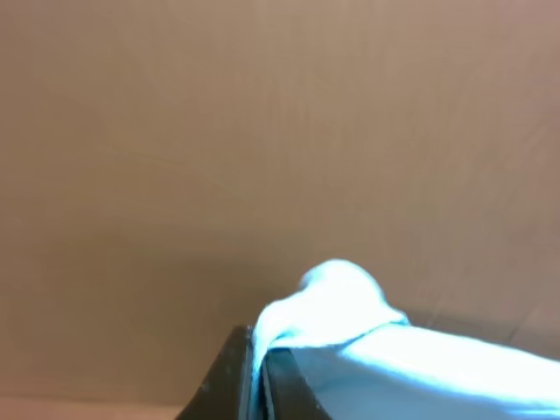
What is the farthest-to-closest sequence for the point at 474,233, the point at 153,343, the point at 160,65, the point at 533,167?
the point at 153,343
the point at 474,233
the point at 533,167
the point at 160,65

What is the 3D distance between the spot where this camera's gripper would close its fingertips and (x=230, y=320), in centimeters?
41.9

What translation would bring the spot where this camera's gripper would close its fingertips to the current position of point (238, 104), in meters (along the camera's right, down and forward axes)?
(-0.032, -0.131, 0.253)

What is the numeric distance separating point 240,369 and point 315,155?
32.6 centimetres

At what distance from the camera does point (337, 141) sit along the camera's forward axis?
1.231 ft

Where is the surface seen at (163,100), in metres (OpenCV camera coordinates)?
(-0.106, -0.100, 0.341)

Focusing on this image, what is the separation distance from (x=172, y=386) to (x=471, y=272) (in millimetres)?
453

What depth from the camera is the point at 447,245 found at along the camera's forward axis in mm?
455

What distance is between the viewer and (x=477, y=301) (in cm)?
51.1

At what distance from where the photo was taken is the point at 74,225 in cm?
40.5

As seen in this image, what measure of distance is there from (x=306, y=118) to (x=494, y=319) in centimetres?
39.7

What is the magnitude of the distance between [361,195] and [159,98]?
225mm

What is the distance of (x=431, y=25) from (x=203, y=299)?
0.38 meters

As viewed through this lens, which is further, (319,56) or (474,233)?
(474,233)

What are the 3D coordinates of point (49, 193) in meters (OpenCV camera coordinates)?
(-0.242, -0.018, 0.383)

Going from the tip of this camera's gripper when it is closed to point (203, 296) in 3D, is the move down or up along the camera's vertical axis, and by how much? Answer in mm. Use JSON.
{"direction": "down", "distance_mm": 75}

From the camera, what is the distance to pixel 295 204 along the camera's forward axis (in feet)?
1.34

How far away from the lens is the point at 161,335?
505 millimetres

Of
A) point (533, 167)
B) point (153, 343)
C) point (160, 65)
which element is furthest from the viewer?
point (153, 343)

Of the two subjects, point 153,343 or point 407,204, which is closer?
point 407,204

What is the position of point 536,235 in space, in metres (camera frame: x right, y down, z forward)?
(0.299, 0.029, 0.458)

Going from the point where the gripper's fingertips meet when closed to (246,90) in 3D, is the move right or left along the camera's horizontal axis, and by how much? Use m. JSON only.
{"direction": "left", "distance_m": 0.024}

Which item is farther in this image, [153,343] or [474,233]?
[153,343]

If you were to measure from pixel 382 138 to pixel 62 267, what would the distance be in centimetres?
39.0

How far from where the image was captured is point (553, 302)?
52.5cm

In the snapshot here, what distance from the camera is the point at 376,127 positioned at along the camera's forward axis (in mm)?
371

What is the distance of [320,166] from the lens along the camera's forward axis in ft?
1.27
